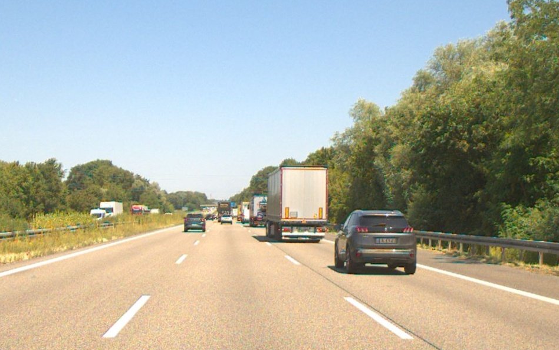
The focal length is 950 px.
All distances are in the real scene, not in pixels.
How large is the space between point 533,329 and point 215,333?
14.1 ft

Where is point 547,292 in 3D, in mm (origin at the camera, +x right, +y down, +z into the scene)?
(5374, 2245, 19259)

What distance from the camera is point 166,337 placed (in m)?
11.6

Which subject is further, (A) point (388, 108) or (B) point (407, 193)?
(A) point (388, 108)

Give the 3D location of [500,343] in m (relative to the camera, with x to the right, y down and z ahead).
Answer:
(2.64, 1.92, 11.43)

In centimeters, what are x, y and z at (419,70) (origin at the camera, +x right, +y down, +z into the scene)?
(1126, -803, 7757)

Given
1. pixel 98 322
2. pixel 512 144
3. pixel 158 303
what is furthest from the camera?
pixel 512 144

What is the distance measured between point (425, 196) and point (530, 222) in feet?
63.1

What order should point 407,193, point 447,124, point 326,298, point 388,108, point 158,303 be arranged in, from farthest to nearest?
point 388,108
point 407,193
point 447,124
point 326,298
point 158,303

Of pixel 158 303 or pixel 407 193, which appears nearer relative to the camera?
pixel 158 303

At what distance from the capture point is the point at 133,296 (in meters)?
17.2

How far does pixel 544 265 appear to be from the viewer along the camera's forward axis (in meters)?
28.8

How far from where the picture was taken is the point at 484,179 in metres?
53.1

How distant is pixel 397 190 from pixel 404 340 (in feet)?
196

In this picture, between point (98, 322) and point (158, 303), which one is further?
point (158, 303)

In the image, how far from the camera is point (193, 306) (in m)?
15.5

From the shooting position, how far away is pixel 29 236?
116ft

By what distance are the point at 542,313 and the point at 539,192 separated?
29.1 metres

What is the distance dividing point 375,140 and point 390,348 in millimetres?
67318

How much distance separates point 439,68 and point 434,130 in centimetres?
1522

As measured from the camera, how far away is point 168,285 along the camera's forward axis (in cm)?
1994

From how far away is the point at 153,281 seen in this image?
2092 cm

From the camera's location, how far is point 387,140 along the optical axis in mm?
73133
